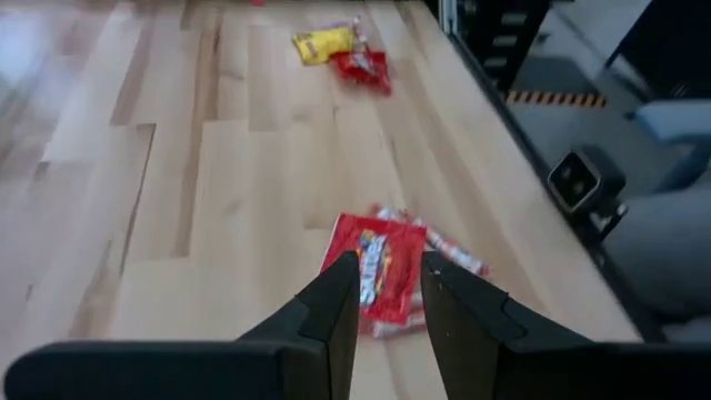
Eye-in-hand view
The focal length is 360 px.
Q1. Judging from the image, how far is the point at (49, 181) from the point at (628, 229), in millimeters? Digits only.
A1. 496

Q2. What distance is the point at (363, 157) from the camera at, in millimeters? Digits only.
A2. 347

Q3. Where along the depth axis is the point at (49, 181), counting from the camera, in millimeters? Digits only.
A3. 296

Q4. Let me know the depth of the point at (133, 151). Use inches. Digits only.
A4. 12.8

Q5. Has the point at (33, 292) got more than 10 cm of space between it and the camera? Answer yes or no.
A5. Yes

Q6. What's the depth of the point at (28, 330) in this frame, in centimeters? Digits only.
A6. 22.5

